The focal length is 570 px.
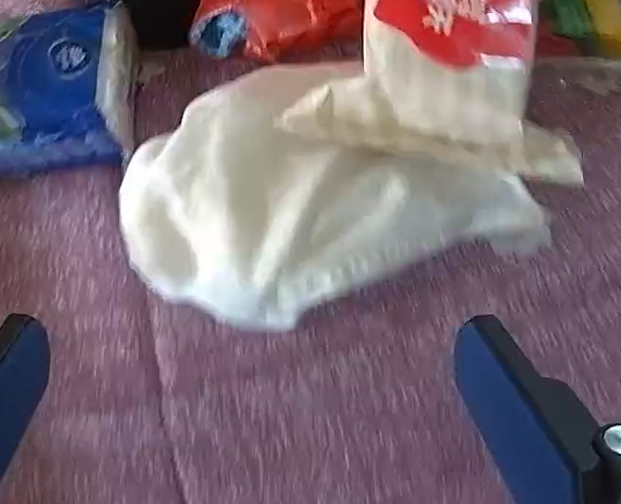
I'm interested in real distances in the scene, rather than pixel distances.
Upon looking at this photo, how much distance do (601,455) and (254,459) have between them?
0.08 m

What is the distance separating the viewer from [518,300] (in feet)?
0.48

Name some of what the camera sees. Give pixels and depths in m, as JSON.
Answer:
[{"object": "purple flowered tablecloth", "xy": [350, 468], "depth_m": 0.128}, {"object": "crumpled white cloth", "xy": [313, 226], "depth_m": 0.129}]

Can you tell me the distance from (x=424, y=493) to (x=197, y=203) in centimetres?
8.7

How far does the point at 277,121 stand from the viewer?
0.13 m

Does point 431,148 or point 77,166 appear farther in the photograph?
point 77,166

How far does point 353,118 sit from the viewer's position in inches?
4.93

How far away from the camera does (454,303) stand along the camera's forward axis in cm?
14.5

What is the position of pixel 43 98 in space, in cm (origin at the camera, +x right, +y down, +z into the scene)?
(-7.5, -4.2, 14.4)

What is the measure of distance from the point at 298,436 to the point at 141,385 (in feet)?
0.13

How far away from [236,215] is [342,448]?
0.197 feet

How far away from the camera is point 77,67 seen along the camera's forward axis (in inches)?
5.86

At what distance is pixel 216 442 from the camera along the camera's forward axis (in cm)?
12.9

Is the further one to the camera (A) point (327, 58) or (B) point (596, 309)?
(A) point (327, 58)

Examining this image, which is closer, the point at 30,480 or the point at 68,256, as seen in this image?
the point at 30,480

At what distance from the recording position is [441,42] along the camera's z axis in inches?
4.81

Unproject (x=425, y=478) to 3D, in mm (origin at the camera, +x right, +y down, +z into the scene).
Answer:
(28, 54, 126)

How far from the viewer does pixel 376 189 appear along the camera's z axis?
13.4 cm
